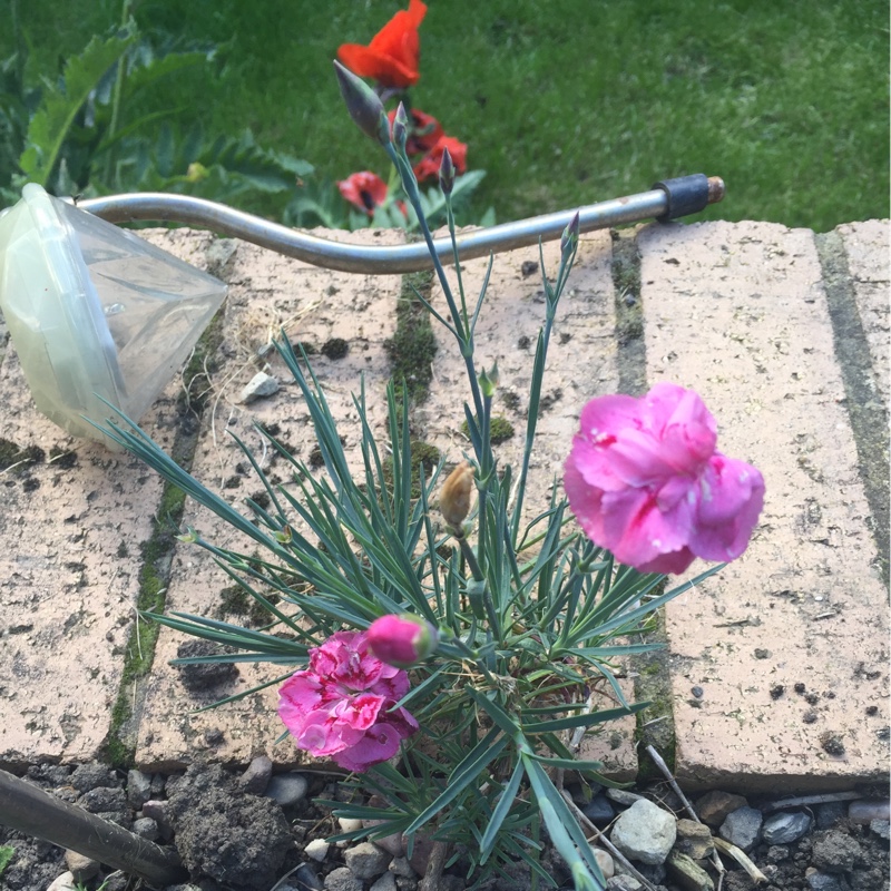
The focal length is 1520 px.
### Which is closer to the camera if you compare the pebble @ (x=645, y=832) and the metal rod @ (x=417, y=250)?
the pebble

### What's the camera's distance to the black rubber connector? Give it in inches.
26.0 inches

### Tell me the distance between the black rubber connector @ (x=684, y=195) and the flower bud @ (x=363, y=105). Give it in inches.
10.3 inches

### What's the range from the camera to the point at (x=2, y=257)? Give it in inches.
23.2 inches

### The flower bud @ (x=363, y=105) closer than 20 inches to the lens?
yes

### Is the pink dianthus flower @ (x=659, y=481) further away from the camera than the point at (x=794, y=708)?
no

